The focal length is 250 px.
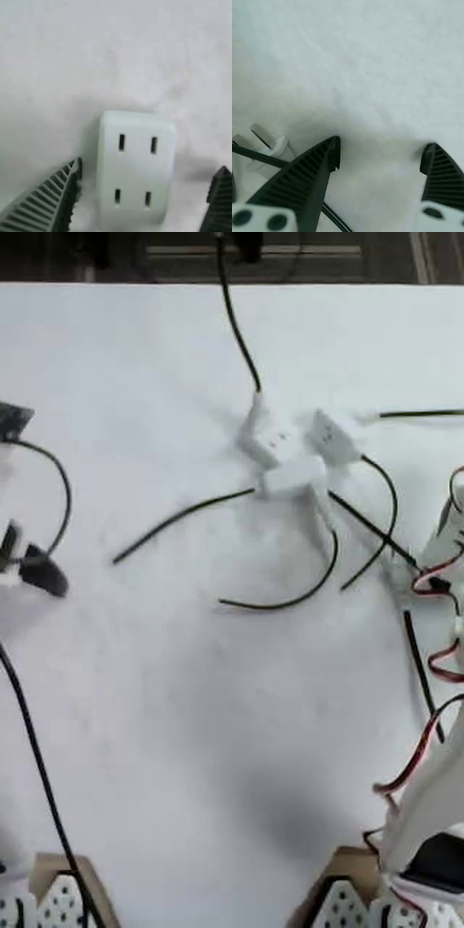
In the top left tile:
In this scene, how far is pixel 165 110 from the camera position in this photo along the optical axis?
128 millimetres

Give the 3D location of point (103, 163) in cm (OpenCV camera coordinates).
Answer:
(-0.6, 2.2, 11.3)

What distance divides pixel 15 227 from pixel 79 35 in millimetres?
83

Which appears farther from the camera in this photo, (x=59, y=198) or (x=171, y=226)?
(x=171, y=226)

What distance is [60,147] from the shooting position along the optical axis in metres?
0.131

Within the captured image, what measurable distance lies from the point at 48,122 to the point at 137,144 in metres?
0.047

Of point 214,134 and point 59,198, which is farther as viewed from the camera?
point 214,134

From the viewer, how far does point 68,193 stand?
104 millimetres

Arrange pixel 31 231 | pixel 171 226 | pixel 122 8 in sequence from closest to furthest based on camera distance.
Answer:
pixel 31 231, pixel 122 8, pixel 171 226

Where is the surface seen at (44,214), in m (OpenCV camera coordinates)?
(-0.026, 0.036, 0.088)

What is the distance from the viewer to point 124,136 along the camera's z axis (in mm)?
112

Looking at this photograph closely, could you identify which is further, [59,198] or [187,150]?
[187,150]

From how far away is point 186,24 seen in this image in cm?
11.5

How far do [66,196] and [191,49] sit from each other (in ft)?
0.285

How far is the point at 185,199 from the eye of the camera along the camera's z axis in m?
0.147

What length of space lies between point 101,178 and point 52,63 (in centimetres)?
5.9

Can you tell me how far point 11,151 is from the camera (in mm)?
130

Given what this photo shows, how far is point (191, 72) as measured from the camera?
0.124m

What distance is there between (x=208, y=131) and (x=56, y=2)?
0.097m

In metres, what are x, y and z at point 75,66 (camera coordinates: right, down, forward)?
(-0.019, -0.023, 0.118)

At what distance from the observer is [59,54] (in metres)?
0.115

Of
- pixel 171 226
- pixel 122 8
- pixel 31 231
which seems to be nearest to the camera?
pixel 31 231
